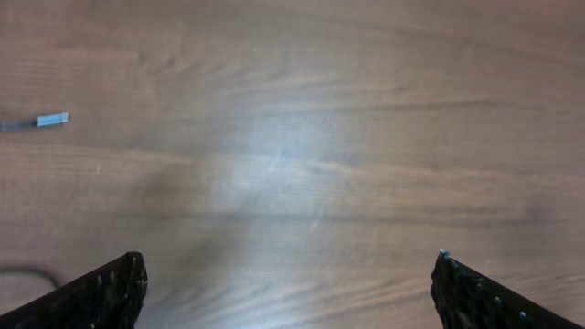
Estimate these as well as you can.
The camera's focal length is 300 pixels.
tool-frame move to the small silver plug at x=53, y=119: left: 27.3 cm, down: 2.8 cm and forward: 25.2 cm
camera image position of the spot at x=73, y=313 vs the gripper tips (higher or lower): lower
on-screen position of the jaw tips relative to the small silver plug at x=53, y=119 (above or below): below
